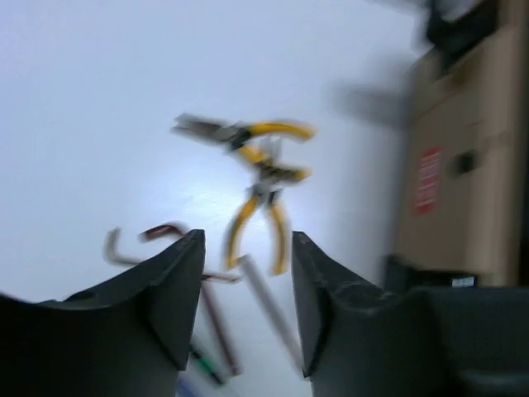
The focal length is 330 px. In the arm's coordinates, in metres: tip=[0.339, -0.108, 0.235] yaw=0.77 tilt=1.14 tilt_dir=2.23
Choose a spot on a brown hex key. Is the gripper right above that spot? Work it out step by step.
Brown hex key: pixel (168, 229)
Going straight down, the gripper lands at: (209, 263)
Gap right in the image: about -0.046 m
Gap up in the image: about 0.036 m
Image right, in the arm's axes = (cos(yaw), sin(yaw)) = (cos(0.77), sin(0.77)) = (0.718, 0.696)
Image up, in the arm's axes = (-sin(yaw), cos(yaw)) = (-0.696, 0.718)
Move = gap right * image right + gap up * image up = -0.046 * (0.718, 0.696) + 0.036 * (-0.696, 0.718) = (-0.058, -0.006) m
Goal = tip + move = (0.339, -0.108) + (-0.058, -0.006) = (0.281, -0.114) m
Length of the move = sqrt((-0.058)^2 + (-0.006)^2) = 0.058 m
Lined up (within 0.02 m)? 0.058 >= 0.02, so no
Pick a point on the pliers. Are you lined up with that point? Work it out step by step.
Pliers: pixel (235, 136)
Going straight down, the gripper lands at: (209, 263)
Gap right in the image: about 0.025 m
Gap up in the image: about 0.147 m
Image right, in the arm's axes = (cos(yaw), sin(yaw)) = (cos(0.77), sin(0.77)) = (0.718, 0.696)
Image up, in the arm's axes = (-sin(yaw), cos(yaw)) = (-0.696, 0.718)
Move = gap right * image right + gap up * image up = 0.025 * (0.718, 0.696) + 0.147 * (-0.696, 0.718) = (-0.084, 0.123) m
Goal = tip + move = (0.339, -0.108) + (-0.084, 0.123) = (0.255, 0.015) m
Length of the move = sqrt((-0.084)^2 + 0.123^2) = 0.149 m
Lined up (within 0.02 m)? 0.149 >= 0.02, so no
